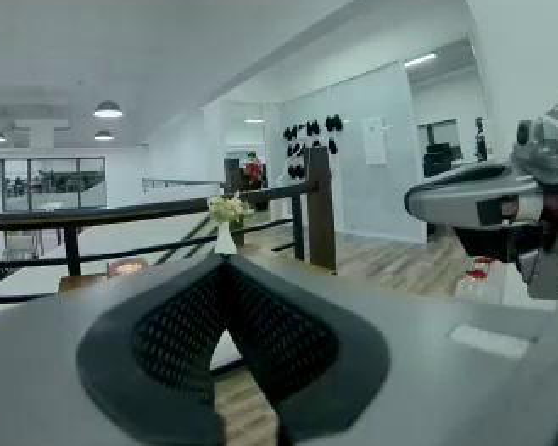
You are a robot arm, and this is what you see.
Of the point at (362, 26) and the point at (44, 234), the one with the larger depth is the point at (44, 234).
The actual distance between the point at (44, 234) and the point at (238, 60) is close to 5.79 meters.
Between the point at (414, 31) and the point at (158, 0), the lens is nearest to the point at (158, 0).
